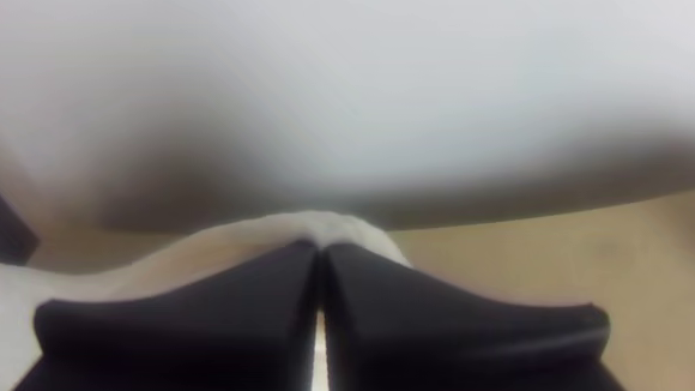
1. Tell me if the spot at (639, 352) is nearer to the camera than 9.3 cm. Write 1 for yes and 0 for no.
0
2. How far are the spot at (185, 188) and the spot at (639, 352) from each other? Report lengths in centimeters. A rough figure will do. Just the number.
63
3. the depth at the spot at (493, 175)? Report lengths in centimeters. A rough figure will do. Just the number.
44
